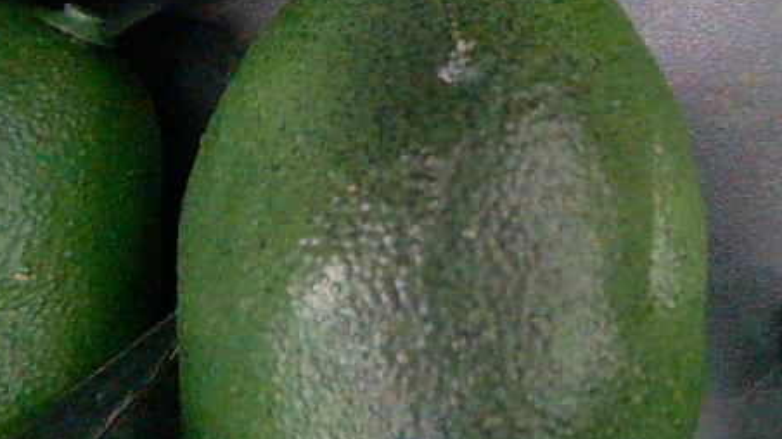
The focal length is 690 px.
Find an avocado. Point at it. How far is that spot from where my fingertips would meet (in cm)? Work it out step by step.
Where the fingertips would meet: at (506, 318), depth ≈ 10.0 cm
Avocado: at (442, 234), depth ≈ 6.0 cm
Ahead = object depth - fingertip depth = 6.0 - 10.0 = -4.0 cm
Right of the fingertips ≈ -0.9 cm
Down from the fingertips ≈ -1.6 cm
Distance = √(ahead² + right² + down²) = √((-4.0)² + (-0.9)² + (-1.6)²) = 4.4 cm
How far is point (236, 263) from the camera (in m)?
0.066
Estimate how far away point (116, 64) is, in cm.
9.4
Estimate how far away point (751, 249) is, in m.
0.101
